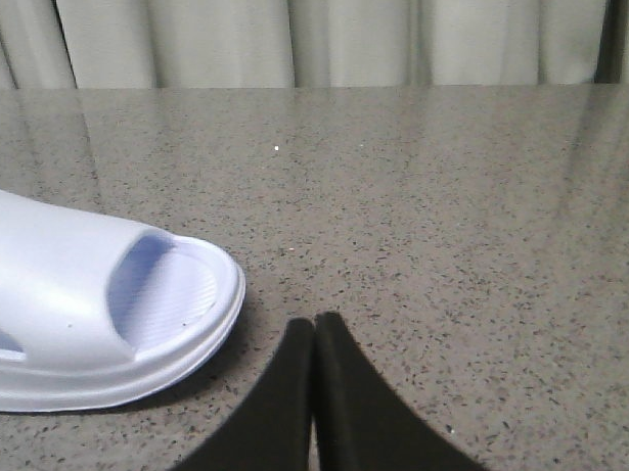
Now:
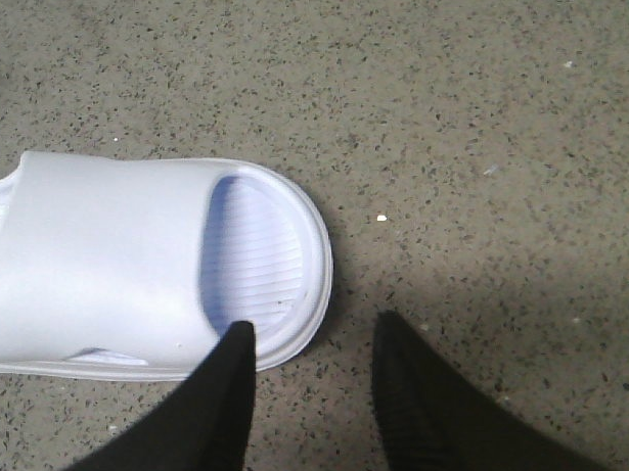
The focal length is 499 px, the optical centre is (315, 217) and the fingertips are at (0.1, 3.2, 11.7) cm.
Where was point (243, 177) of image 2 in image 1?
[178, 245]
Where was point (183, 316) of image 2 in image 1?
[84, 308]
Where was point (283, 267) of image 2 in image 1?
[196, 303]
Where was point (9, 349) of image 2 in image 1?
out of view
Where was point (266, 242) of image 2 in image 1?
[185, 289]
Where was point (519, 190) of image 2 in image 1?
[419, 289]
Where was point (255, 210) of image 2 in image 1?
[182, 270]
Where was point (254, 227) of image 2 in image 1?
[178, 279]
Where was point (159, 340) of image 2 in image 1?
[48, 319]
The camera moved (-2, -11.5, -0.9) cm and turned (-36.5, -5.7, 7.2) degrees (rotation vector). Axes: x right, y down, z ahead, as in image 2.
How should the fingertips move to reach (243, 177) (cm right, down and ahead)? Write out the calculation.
Same point in image 1: (178, 245)
Lens distortion: small
With the camera's turn undone = (178, 245) rotated by (36.5, 5.7, -7.2) degrees = (195, -87)
Shift in y = -87 − 177 = -264 px
Pixels from centre = -87 − 217 = -304 px
Depth = (focal length × move down − pixels from centre × move ahead) ÷ shift = (499 × (-11.5) − (-304) × (-0.9)) ÷ (-264) = (-5738.5 − 273.6) ÷ (-264) = -6012.1 ÷ (-264) = 22.8 cm
Right of the camera = (x − centre x) × depth ÷ focal length = (243 − 315) × 22.8 ÷ 499 = -3.3 cm
Down from the camera = (y − centre y) × depth ÷ focal length = (177 − 217) × 22.8 ÷ 499 = -1.8 cm
Offset = (right, down, depth) − fingertips = (-3.3, -1.8, 22.8) − (0.1, 3.2, 11.7) = (-3.4, -5.0, 11.1) cm
Would closing now pinch that exact spot? no
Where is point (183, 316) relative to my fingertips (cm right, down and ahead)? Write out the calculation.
Same point in image 1: (84, 308)
Lens distortion: small
With the camera's turn undone = (84, 308) rotated by (36.5, 5.7, -7.2) degrees = (121, 4)
Shift in y = 4 − 316 = -312 px
Pixels from centre = 4 − 217 = -213 px
Depth = (focal length × move down − pixels from centre × move ahead) ÷ shift = (499 × (-11.5) − (-213) × (-0.9)) ÷ (-312) = (-5738.5 − 191.7) ÷ (-312) = -5930.2 ÷ (-312) = 19.0 cm
Right of the camera = (x − centre x) × depth ÷ focal length = (183 − 315) × 19.0 ÷ 499 = -5.0 cm
Down from the camera = (y − centre y) × depth ÷ focal length = (316 − 217) × 19.0 ÷ 499 = 3.8 cm
Offset = (right, down, depth) − fingertips = (-5.0, 3.8, 19.0) − (0.1, 3.2, 11.7) = (-5.1, 0.6, 7.3) cm
Would closing now pinch that exact spot? no
